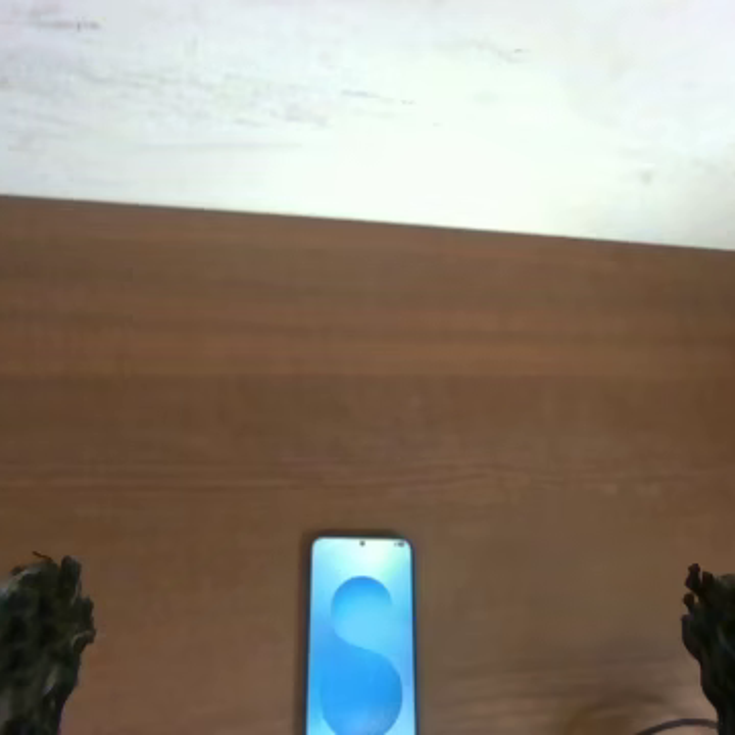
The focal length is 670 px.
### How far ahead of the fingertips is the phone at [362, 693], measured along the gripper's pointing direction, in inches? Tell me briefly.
Looks like 9.0 inches.

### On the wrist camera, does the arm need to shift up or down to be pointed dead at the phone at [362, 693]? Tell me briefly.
Down, toward the phone at [362, 693].

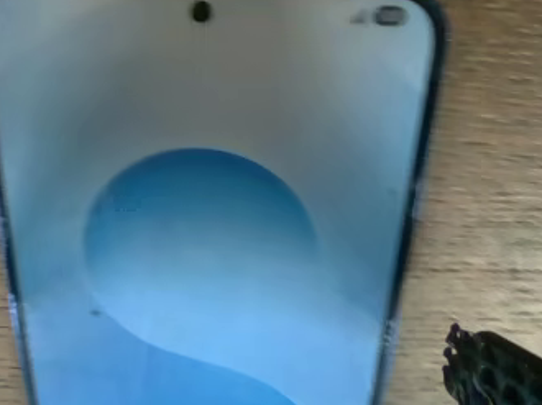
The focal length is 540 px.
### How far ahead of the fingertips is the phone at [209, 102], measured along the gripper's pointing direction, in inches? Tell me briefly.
Looks like 0.5 inches.

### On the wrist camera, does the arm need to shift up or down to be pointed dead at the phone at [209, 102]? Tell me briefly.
Up, toward the phone at [209, 102].

